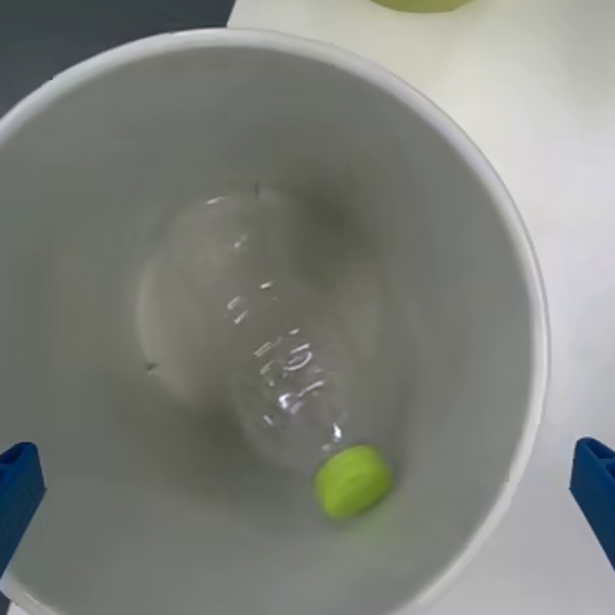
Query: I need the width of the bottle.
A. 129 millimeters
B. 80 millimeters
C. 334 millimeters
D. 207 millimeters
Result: B.
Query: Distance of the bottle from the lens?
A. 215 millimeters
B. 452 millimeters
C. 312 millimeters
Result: B.
